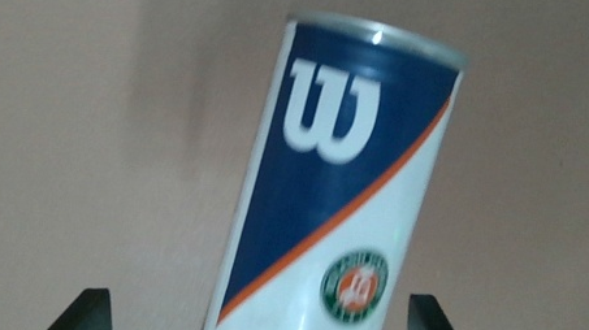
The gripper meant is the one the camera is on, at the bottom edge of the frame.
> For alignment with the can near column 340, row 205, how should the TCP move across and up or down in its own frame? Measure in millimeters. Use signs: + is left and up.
(-28, 35)
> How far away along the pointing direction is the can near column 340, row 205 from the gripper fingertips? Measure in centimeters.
1.9
